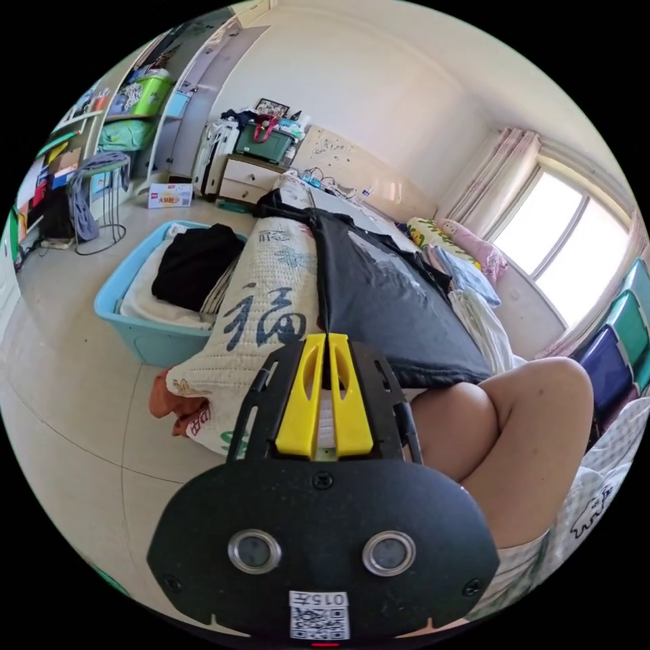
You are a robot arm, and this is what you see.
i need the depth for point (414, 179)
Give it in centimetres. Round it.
~205 centimeters
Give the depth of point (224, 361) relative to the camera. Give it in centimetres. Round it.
~18 centimeters
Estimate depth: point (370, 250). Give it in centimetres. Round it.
~58 centimeters
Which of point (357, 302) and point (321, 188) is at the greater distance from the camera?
point (321, 188)
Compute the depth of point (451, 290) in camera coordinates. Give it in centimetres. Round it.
~82 centimeters
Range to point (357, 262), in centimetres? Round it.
~43 centimeters
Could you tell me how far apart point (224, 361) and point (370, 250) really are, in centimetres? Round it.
~55 centimeters
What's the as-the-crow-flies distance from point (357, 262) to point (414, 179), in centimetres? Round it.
~288 centimeters
